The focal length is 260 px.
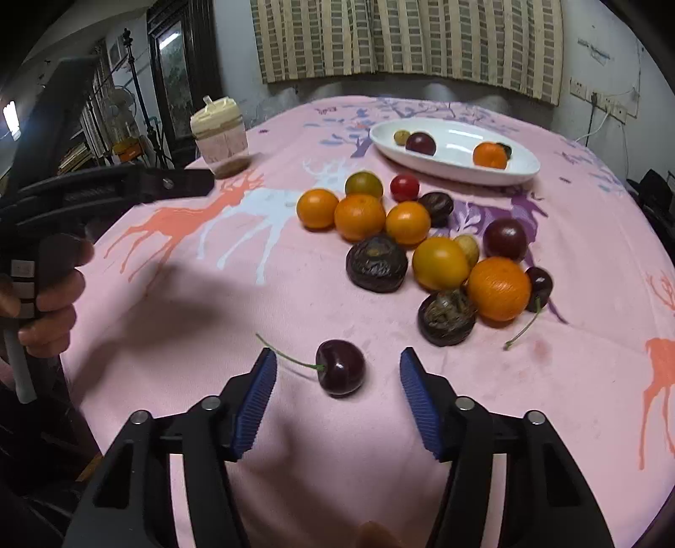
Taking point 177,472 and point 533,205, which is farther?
point 533,205

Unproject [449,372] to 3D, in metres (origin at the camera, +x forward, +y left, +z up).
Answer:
(0.132, -0.063, -0.048)

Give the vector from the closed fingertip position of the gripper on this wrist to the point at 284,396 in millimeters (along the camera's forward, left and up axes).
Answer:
(5, 32, -24)

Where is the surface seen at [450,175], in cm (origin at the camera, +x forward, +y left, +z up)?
(24.8, -12.3, 12.3)

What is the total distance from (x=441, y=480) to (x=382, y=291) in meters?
0.124

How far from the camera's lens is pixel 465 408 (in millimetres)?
70

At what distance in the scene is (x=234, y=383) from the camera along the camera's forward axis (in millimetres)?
87

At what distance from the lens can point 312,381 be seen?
0.458 feet

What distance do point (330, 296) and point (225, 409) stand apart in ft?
0.381

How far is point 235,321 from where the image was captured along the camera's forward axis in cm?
17.3

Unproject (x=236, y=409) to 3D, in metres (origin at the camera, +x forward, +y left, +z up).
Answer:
(0.073, 0.033, -0.040)

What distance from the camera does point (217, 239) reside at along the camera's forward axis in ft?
0.799

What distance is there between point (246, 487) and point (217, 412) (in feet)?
0.224

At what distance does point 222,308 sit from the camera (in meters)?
0.182

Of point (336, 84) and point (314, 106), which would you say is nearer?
point (314, 106)

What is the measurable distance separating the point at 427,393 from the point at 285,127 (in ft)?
1.913

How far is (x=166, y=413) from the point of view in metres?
0.125

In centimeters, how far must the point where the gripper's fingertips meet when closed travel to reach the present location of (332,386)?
1.5

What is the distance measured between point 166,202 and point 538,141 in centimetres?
77.9

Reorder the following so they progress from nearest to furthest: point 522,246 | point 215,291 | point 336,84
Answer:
point 522,246 → point 215,291 → point 336,84

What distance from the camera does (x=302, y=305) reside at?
177mm

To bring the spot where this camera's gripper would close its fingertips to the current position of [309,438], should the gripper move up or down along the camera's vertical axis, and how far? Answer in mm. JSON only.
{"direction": "down", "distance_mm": 41}

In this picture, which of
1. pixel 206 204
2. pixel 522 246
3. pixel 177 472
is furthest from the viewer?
pixel 206 204

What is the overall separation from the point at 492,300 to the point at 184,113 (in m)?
1.910

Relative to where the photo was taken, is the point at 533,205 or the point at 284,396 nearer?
the point at 284,396

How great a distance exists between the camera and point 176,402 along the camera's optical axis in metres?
0.131

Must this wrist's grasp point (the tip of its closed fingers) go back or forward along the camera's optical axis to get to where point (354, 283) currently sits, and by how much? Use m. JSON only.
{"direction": "forward", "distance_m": 0.055}
